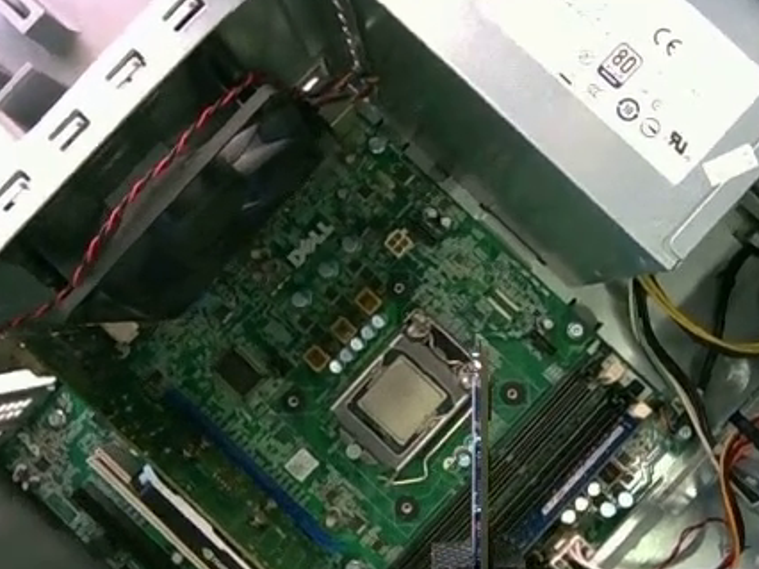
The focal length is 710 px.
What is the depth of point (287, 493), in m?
0.340
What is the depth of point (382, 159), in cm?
34.5
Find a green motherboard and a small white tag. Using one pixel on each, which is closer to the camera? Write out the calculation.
Green motherboard: pixel (294, 409), depth: about 34.1 cm
Small white tag: pixel (722, 168), depth: about 20.3 cm
Comparison: 20.3 < 34.1
Closer: small white tag
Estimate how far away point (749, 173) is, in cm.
20.3
